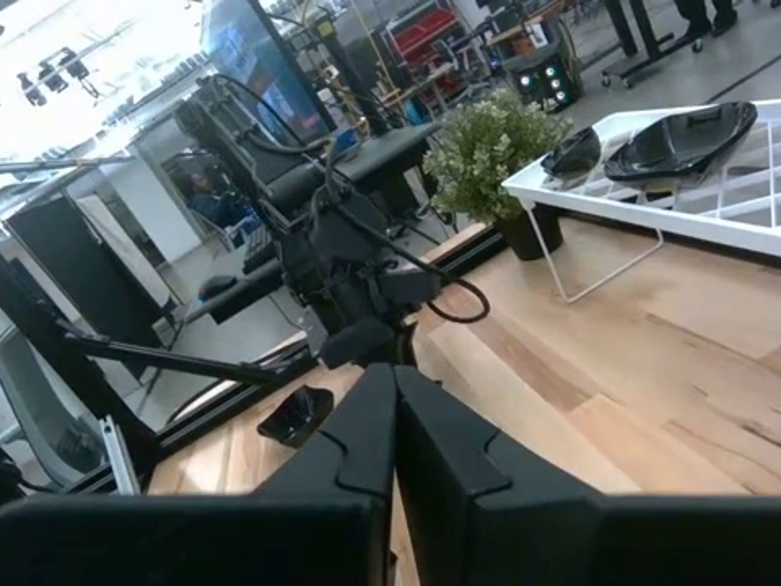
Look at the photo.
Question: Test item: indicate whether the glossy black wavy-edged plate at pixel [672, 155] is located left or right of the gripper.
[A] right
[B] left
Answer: A

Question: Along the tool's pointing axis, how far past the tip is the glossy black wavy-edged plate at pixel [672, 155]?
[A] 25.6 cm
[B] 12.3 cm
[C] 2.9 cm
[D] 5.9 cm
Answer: A

